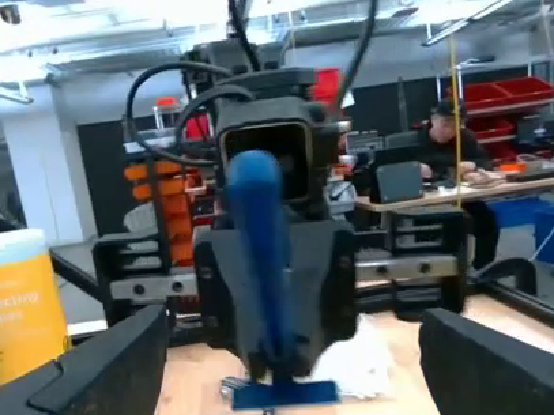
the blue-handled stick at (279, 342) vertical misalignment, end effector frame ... 2.8 cm down
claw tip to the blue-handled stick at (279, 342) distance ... 4.4 cm
